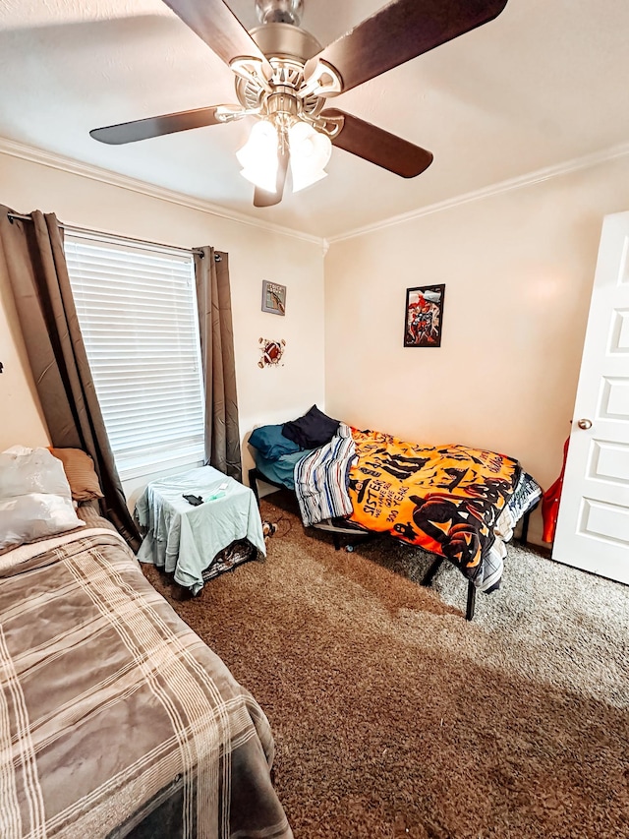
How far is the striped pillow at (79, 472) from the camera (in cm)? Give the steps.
Endpoints: (67, 448), (92, 500)
True size ≈ 32.4 cm
Apparent size = √((92 − 67)² + (500 − 448)²) = 58 px
Focal length ≈ 330 px
Distance from the camera = focal length × true size / apparent size = 330 × 32.4 / 58 = 184.3 cm
